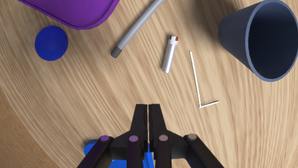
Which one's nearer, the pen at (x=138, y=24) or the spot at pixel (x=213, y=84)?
the pen at (x=138, y=24)
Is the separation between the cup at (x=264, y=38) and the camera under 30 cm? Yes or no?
yes
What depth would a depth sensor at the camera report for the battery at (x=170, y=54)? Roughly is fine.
17 cm
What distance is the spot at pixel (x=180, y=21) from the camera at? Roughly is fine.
17 cm
